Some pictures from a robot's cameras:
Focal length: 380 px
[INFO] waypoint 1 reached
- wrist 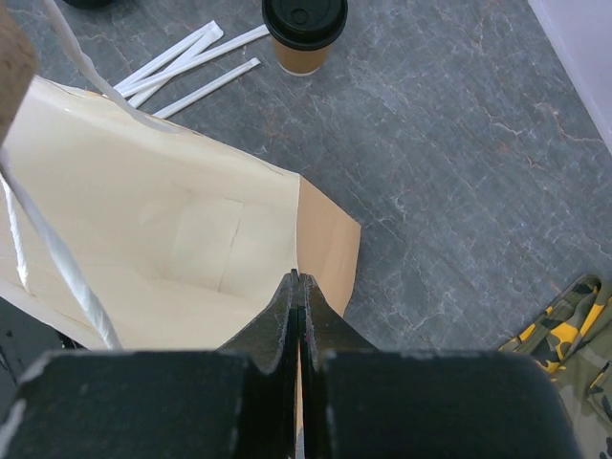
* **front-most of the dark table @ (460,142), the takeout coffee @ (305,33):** The takeout coffee
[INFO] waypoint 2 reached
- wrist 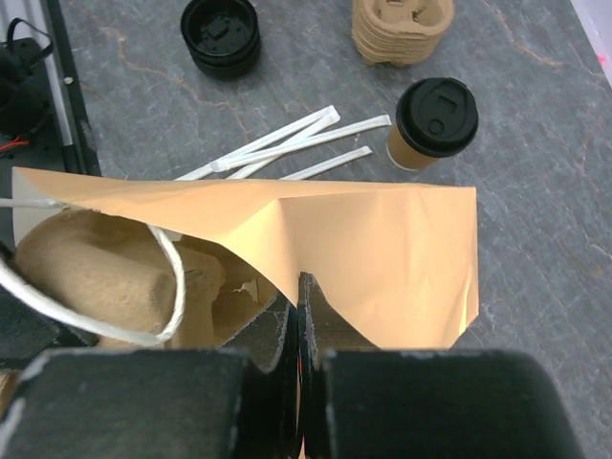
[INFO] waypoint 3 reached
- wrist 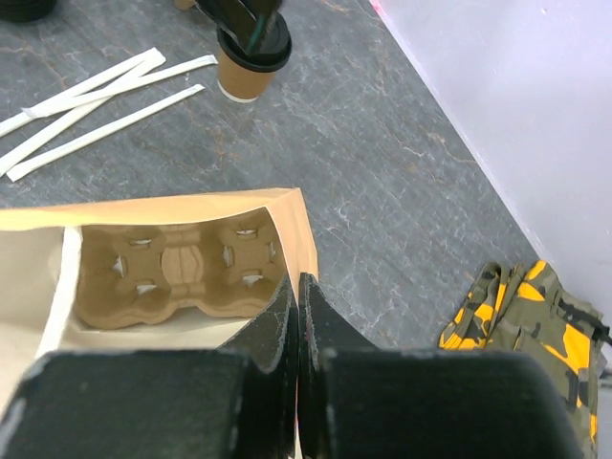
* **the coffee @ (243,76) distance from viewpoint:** 44.7 centimetres
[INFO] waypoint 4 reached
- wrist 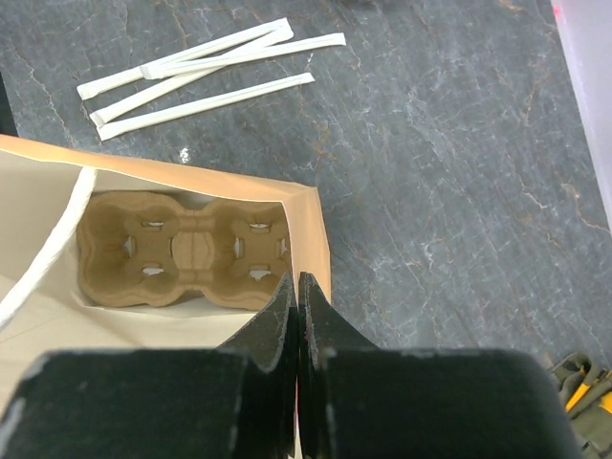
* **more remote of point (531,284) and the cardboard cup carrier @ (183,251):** Point (531,284)
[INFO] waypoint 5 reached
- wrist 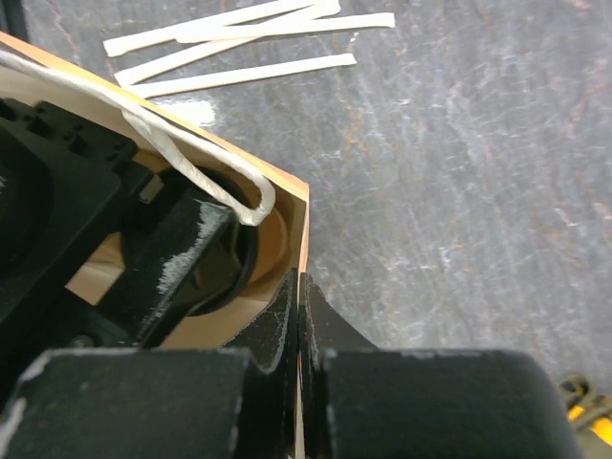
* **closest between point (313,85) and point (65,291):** Point (65,291)
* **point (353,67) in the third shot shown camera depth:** 60.6 centimetres
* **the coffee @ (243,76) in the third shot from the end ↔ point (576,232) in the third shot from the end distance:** 56.6 centimetres
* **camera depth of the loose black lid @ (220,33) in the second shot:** 44.5 centimetres
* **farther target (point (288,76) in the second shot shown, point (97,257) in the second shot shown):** Point (288,76) in the second shot shown
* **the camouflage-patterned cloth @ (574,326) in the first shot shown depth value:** 46.5 centimetres
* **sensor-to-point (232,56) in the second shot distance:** 43.2 centimetres
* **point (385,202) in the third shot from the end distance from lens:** 55.7 centimetres
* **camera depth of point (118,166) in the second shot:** 45.4 centimetres
